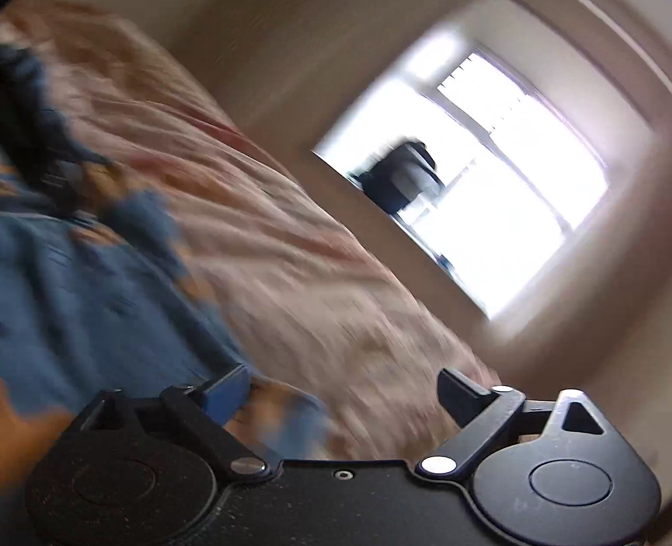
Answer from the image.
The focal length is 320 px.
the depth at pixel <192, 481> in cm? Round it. Around 5 cm.
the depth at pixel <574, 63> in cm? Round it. Around 138 cm.
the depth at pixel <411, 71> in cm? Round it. Around 172 cm.
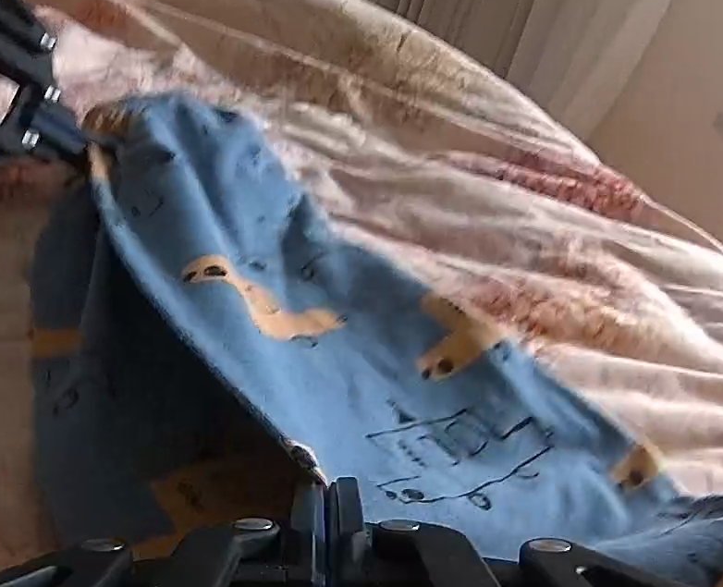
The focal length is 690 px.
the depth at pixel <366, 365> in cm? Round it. Around 26 cm.
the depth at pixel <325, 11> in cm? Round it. Around 67 cm.
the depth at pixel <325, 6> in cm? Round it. Around 68 cm.
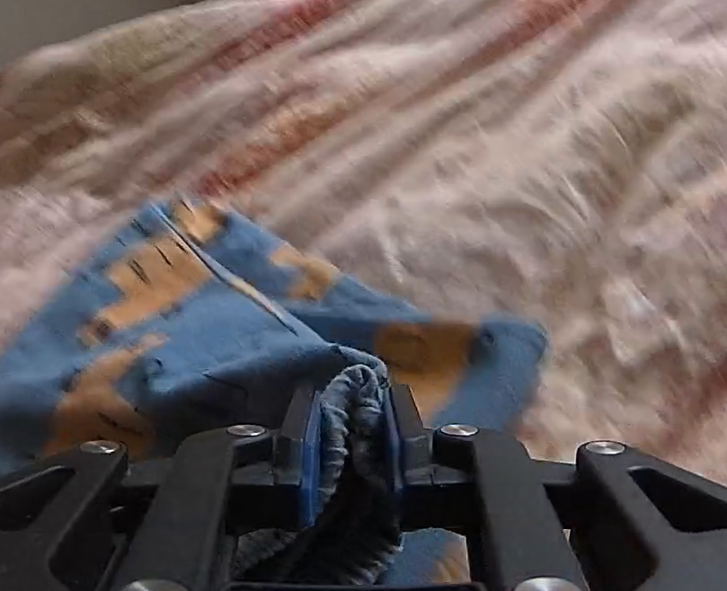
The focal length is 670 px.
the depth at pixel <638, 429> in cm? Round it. Around 17 cm.
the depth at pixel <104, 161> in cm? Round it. Around 51 cm.
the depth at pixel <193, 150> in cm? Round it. Around 45 cm.
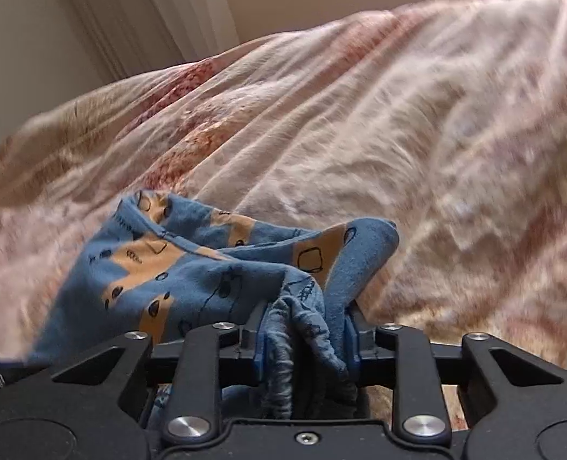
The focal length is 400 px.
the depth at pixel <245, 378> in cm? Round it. Around 10 cm.
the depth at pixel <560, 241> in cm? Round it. Around 15 cm.
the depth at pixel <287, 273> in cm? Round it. Around 15 cm.
